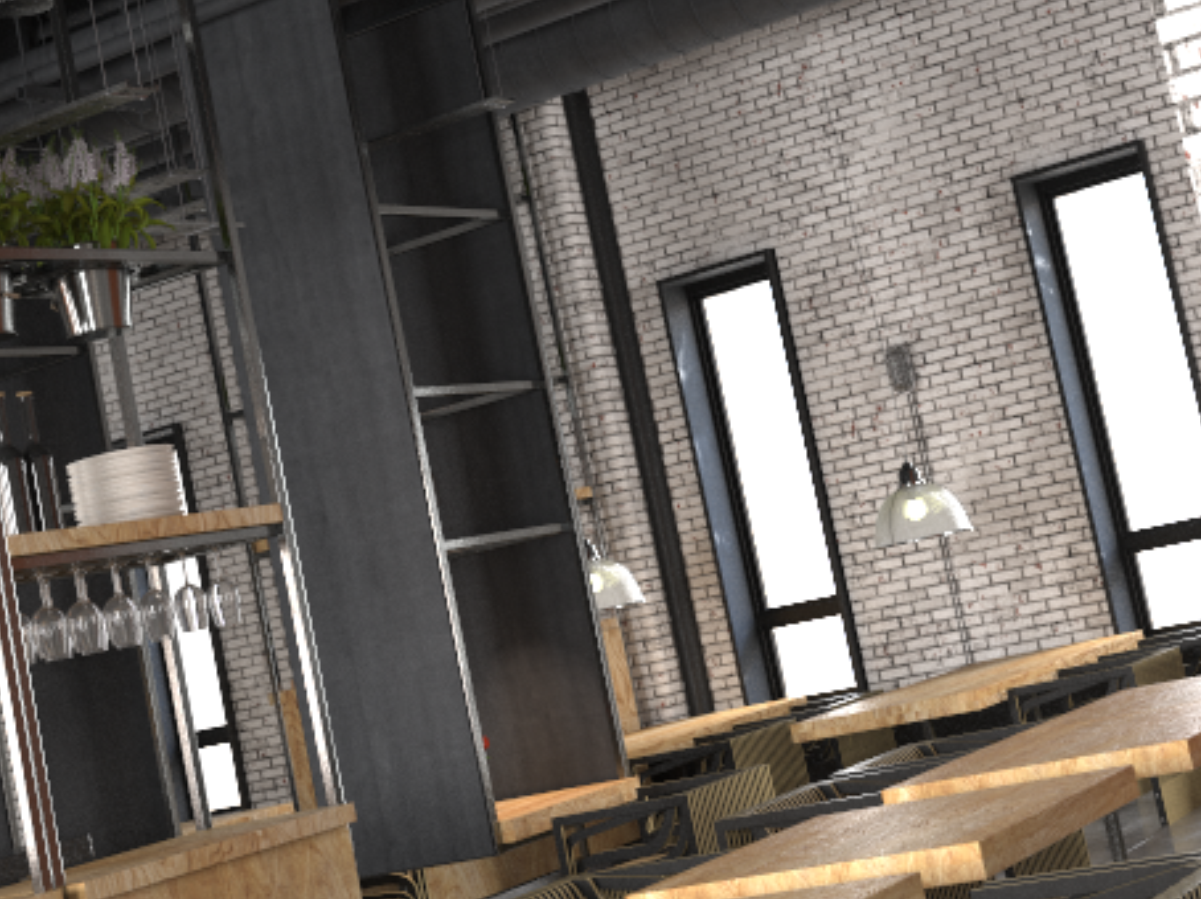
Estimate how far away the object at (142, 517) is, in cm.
751.6
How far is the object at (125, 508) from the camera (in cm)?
752.2
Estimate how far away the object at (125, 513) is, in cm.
752.1
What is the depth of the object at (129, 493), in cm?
752.7
